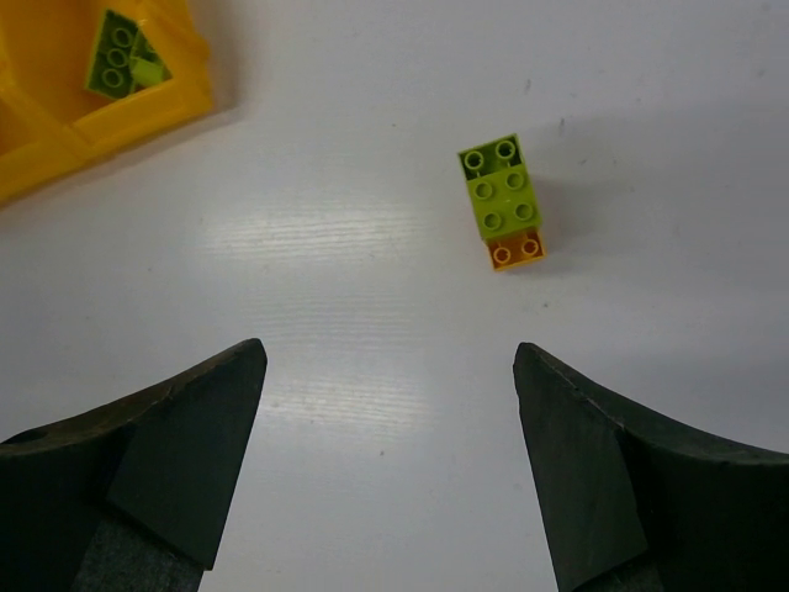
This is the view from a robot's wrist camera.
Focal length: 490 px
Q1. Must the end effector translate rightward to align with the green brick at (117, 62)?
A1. no

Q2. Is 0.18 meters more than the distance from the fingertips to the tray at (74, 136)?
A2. no

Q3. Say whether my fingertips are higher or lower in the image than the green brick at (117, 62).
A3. lower

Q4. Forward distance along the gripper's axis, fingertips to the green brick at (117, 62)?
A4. 0.295 meters

